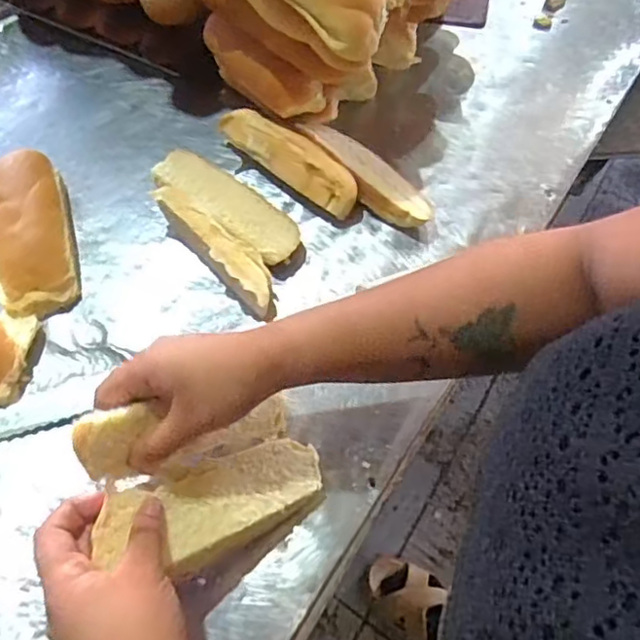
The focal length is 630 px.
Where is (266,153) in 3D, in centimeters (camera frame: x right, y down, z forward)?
(-4.9, -15.5, 56.0)

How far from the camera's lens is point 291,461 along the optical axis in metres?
0.434

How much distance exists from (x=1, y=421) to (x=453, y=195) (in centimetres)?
41.2

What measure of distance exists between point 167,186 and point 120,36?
0.218m

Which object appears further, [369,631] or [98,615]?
[369,631]

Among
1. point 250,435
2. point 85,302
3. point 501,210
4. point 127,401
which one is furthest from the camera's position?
point 501,210

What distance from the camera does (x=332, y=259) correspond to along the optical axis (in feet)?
1.755

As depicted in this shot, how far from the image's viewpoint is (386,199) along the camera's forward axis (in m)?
0.541

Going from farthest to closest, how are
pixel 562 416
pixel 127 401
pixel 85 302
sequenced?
1. pixel 85 302
2. pixel 127 401
3. pixel 562 416

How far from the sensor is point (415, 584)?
1.186m

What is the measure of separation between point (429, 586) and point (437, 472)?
21.1 cm

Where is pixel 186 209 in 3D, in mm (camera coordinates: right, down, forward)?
(-111, -93, 514)

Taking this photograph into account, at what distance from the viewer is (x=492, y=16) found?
2.280ft

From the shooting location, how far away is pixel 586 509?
201 mm

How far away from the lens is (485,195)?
57.3 centimetres

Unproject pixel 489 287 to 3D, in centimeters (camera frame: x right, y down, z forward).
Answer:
(9.5, -2.0, 35.1)

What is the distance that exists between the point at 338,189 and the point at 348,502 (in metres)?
0.251

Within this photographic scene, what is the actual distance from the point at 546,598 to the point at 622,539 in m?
0.030

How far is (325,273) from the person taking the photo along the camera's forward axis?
1.729ft

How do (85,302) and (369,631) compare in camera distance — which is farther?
(369,631)

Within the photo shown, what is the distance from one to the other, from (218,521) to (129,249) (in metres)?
0.254

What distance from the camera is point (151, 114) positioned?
23.95 inches

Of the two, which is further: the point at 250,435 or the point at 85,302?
the point at 85,302
